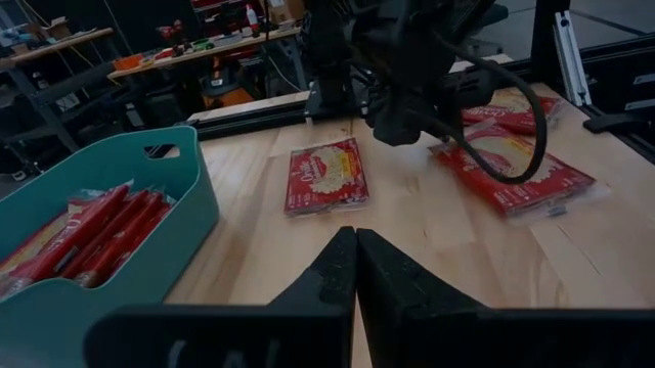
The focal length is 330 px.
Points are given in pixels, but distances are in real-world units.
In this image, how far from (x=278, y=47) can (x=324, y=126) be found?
2.936 metres

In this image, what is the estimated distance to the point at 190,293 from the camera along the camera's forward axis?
340 millimetres

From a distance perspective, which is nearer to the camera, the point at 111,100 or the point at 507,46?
the point at 507,46

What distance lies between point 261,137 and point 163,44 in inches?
145.98

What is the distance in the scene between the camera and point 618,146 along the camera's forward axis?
0.379 m

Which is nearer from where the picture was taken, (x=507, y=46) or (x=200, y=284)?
(x=200, y=284)

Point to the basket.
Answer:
(155, 219)

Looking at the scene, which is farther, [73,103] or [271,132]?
[73,103]

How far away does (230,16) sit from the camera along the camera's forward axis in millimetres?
2939

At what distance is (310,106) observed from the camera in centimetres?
63.3

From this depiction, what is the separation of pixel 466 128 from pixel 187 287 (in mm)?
408

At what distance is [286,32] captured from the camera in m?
2.731

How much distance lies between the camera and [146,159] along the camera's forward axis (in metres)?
0.453

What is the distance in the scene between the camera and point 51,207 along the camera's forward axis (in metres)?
0.386

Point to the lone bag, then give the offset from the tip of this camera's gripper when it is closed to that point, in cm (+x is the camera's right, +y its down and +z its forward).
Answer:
(325,177), offset (-1.6, -3.2, 33.5)

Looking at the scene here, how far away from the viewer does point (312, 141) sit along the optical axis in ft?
1.849

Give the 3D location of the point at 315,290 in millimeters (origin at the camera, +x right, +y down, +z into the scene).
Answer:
(-3, 20, 64)

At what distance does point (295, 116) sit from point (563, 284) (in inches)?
19.65

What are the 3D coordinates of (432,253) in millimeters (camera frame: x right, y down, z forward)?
(98, 63, 315)
